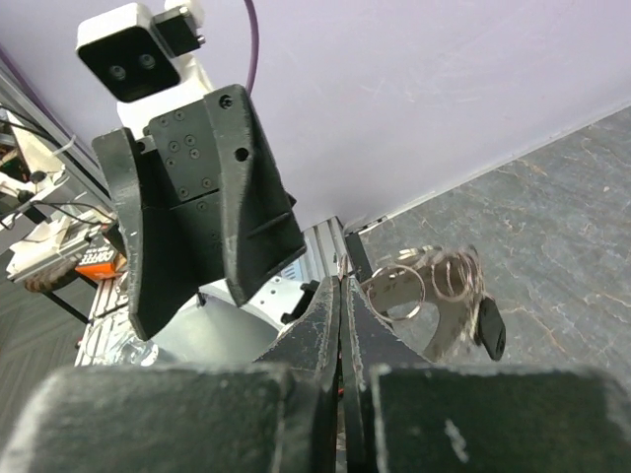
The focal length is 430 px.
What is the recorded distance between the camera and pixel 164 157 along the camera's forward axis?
25.0cm

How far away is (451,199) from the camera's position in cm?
73.1

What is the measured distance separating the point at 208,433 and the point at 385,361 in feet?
0.17

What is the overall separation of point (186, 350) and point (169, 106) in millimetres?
593

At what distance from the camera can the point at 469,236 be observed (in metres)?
0.66

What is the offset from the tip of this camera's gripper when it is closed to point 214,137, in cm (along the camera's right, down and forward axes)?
(-6.6, -7.4, 9.8)

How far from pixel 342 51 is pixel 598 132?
1.486 feet

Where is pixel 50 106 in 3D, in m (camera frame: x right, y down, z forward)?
(-0.373, -0.184, 0.625)

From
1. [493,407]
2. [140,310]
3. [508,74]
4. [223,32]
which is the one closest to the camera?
[493,407]

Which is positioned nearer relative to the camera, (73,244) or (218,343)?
(218,343)

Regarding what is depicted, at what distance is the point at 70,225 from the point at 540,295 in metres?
1.26

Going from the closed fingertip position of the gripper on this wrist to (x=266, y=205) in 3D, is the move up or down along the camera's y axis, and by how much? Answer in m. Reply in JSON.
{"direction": "up", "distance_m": 0.035}

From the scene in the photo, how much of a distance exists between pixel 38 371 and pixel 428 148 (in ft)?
8.06

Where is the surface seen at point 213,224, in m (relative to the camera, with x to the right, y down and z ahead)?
(-0.059, -0.007, 0.255)

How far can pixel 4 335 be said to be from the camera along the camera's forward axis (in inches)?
109.20

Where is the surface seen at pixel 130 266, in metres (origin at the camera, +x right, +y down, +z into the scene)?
(-0.085, 0.014, 0.202)

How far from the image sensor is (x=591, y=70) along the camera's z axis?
2.319ft

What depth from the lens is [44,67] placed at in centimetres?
59.4

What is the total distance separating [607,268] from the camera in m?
0.52

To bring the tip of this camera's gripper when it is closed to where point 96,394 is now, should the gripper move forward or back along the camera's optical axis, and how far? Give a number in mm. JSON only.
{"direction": "back", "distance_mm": 115}

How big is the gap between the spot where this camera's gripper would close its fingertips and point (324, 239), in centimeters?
64.7

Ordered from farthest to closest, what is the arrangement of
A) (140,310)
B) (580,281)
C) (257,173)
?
(580,281) → (257,173) → (140,310)

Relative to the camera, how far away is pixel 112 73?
243mm

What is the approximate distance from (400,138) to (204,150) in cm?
55.2

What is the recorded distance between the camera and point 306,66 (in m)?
0.64

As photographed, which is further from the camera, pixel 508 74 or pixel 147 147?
pixel 508 74

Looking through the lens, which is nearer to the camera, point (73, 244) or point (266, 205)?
point (266, 205)
